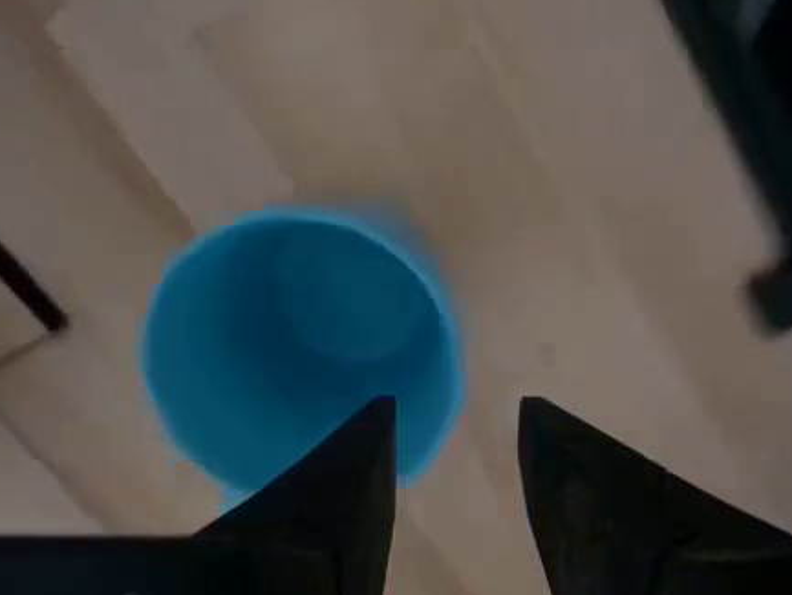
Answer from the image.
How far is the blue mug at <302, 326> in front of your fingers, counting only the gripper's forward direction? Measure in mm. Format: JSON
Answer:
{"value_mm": 141}
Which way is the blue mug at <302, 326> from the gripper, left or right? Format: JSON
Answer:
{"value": "left"}
